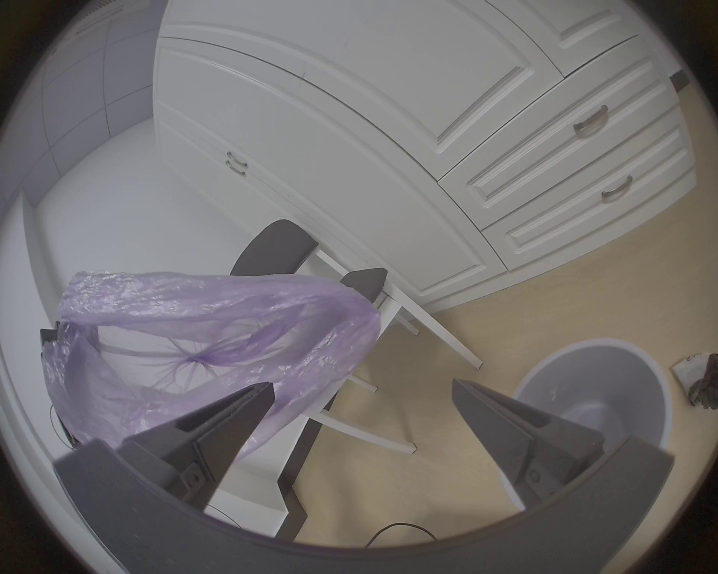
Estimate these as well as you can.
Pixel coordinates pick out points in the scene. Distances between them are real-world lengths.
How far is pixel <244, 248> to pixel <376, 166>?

Roughly 1000 mm in a straight line.

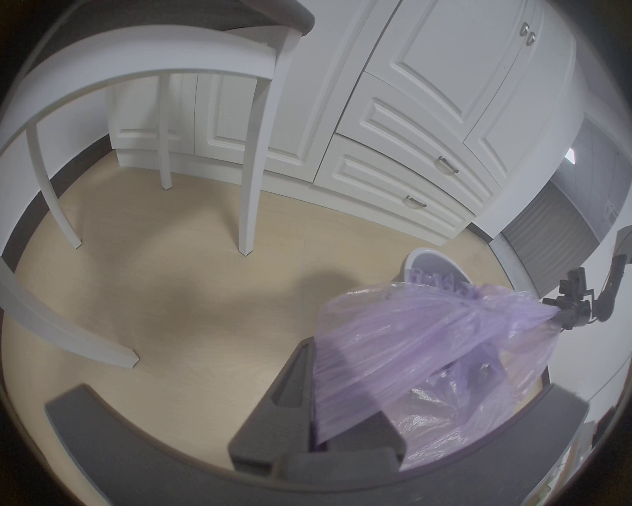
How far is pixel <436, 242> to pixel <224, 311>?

Roughly 992 mm in a straight line.

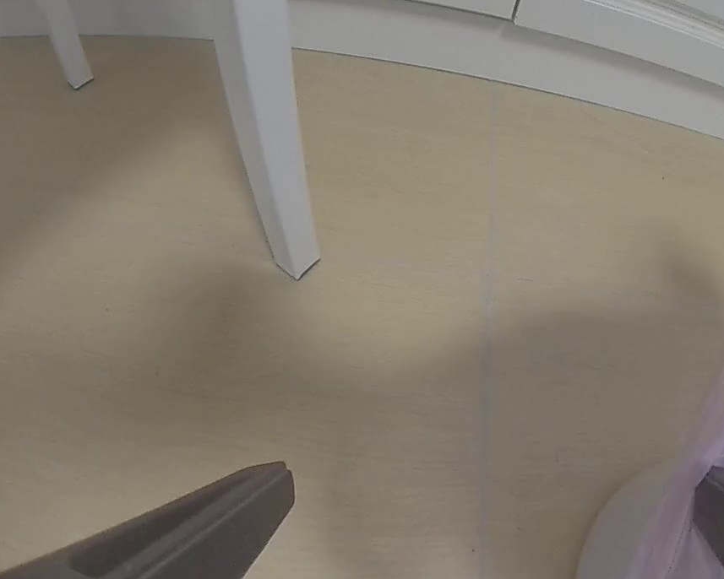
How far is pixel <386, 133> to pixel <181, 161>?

Roughly 195 mm in a straight line.

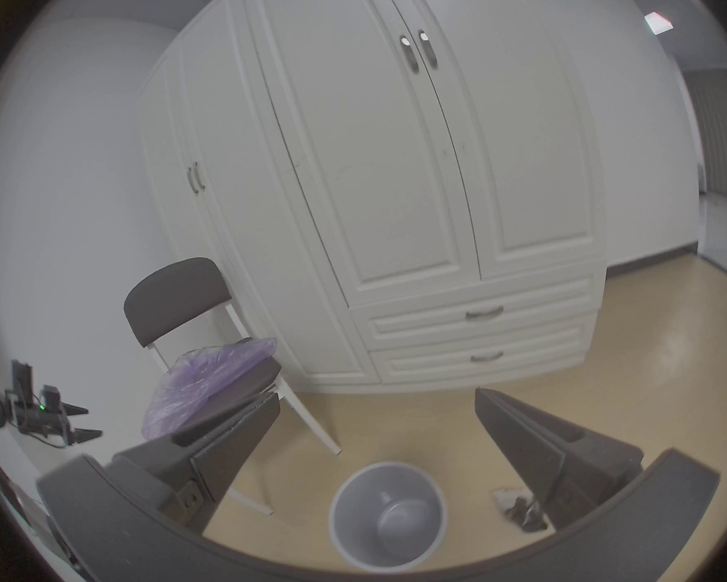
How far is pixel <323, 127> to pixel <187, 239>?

Roughly 738 mm in a straight line.

